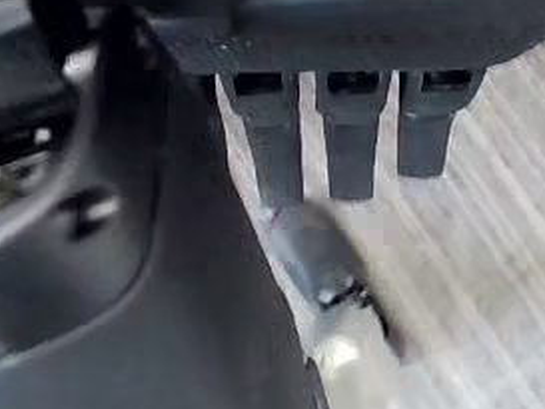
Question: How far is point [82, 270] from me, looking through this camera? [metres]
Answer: Roughly 0.058 metres from the viewpoint.

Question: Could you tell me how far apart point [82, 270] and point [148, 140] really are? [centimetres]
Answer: 1.5 centimetres

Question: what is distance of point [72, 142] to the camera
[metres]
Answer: Looks like 0.058 metres.

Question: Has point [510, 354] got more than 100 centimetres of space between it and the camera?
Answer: No.

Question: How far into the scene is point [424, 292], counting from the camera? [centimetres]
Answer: About 65.5 centimetres from the camera.

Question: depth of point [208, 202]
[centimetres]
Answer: Roughly 7.7 centimetres.

